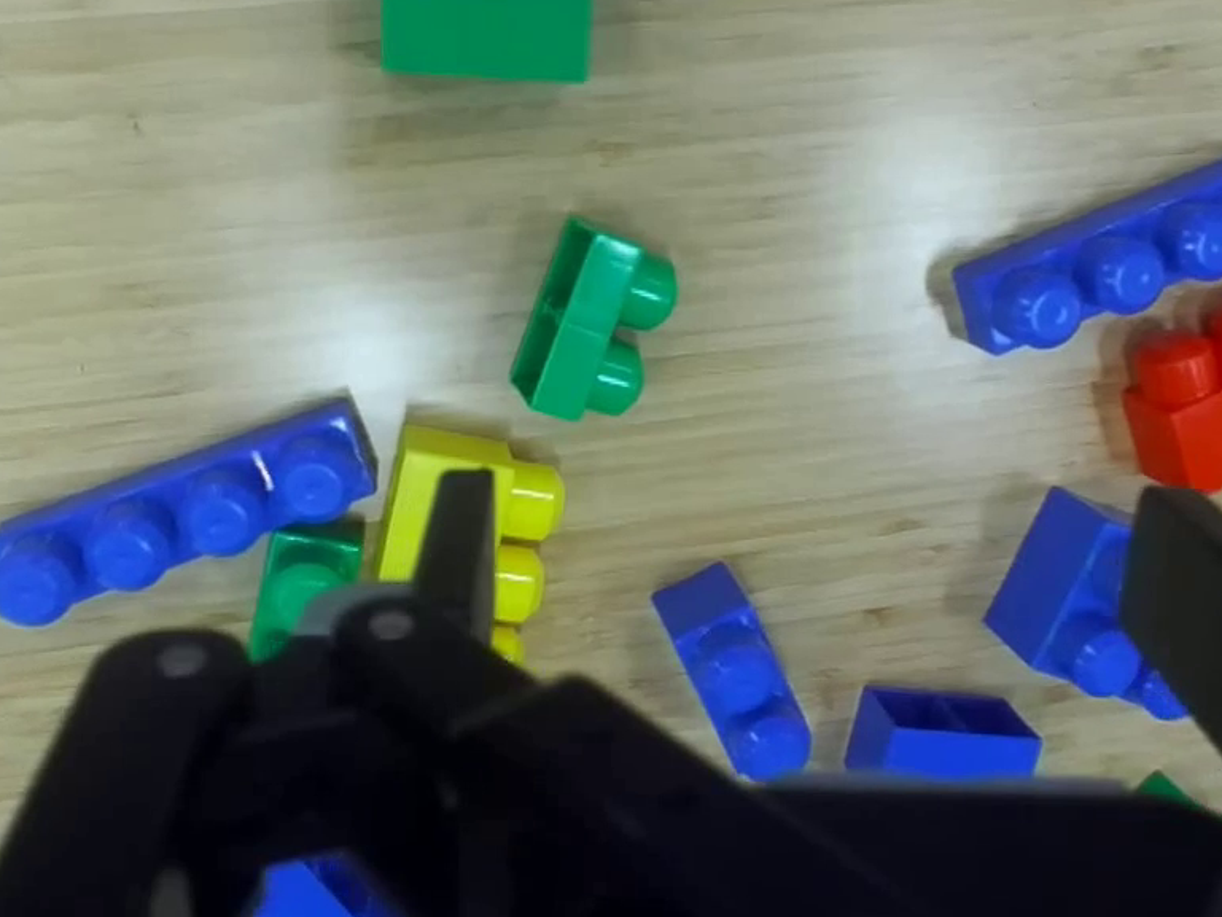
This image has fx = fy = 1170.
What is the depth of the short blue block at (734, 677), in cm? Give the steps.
Real span ≈ 3.1 cm
Opposite edges: (697, 695), (776, 657)
Span in pixels = sqrt((776 - 697)^2 + (695 - 657)^2) = 88 px
Depth = focal length * real span / span in pixels = 1170 * 3.1 / 88 = 41.2 cm
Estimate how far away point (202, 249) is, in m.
0.392
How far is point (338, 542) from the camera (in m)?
0.402
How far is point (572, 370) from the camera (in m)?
0.389
